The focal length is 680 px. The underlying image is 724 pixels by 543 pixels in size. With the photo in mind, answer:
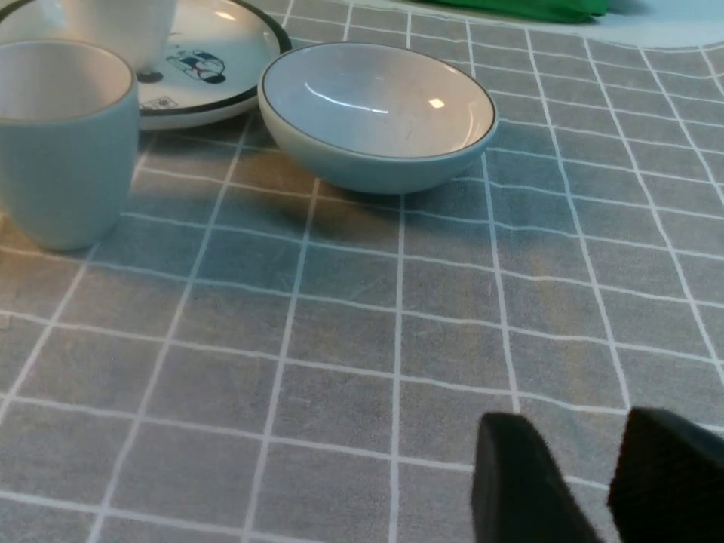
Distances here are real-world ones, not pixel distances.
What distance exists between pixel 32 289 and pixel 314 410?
0.438 feet

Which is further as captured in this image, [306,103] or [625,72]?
[625,72]

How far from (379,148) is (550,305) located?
0.441ft

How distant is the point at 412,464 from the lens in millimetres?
251

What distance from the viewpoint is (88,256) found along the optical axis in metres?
0.306

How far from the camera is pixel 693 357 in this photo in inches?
12.25

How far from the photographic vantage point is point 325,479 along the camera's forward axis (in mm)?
241

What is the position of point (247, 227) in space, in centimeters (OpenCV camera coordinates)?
(-5.7, -2.2, 33.7)

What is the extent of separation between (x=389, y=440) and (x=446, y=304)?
0.081m

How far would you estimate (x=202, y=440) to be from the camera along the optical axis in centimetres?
24.5

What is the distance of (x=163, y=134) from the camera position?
38.5 centimetres

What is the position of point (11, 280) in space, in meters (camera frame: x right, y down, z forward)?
(-0.151, 0.004, 0.289)

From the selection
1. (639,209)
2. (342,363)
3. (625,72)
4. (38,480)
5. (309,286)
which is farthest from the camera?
(625,72)

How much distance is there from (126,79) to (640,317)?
0.253m

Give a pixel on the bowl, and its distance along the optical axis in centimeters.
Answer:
(377,113), 41.8 centimeters

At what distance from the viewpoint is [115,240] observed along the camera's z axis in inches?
12.44

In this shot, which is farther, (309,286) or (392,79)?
(392,79)

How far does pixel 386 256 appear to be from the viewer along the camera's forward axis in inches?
13.16
